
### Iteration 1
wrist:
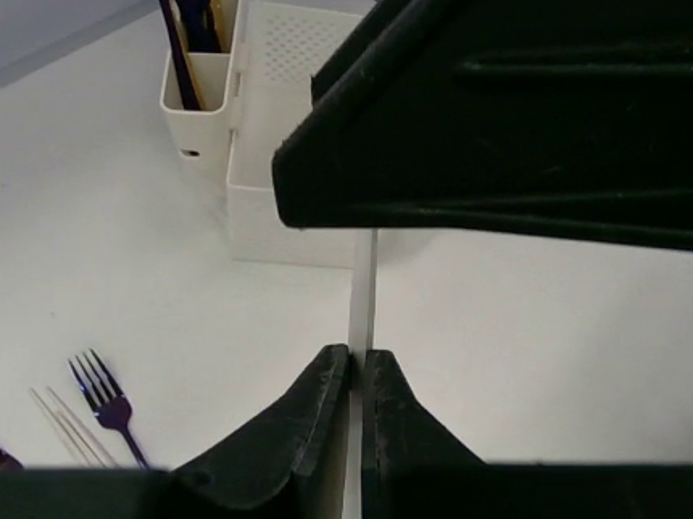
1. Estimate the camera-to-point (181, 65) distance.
46.6 cm
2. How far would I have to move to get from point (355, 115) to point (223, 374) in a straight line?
41.3 cm
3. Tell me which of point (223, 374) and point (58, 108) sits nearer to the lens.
Point (223, 374)
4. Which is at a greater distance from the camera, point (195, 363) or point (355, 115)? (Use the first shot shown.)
Point (195, 363)
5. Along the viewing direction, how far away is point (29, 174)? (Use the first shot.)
54.5 cm

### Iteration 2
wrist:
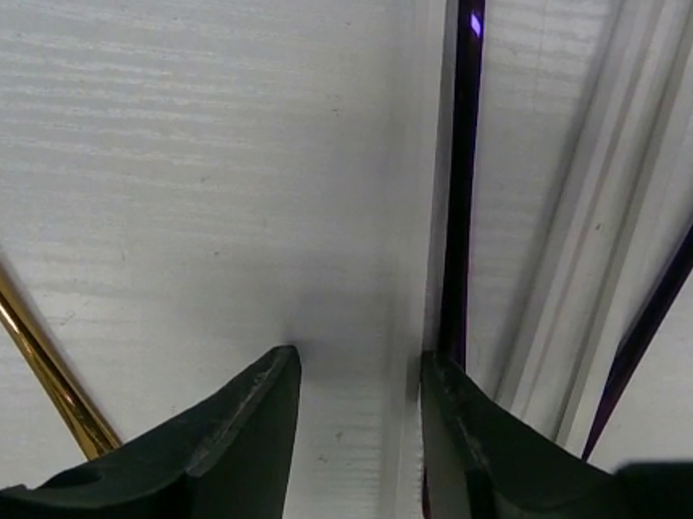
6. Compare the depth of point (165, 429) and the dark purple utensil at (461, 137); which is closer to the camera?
Point (165, 429)
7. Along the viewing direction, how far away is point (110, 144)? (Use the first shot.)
57.3 cm
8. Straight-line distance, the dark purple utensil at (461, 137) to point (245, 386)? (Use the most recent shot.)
6.6 cm
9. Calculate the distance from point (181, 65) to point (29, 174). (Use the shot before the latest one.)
18.1 cm
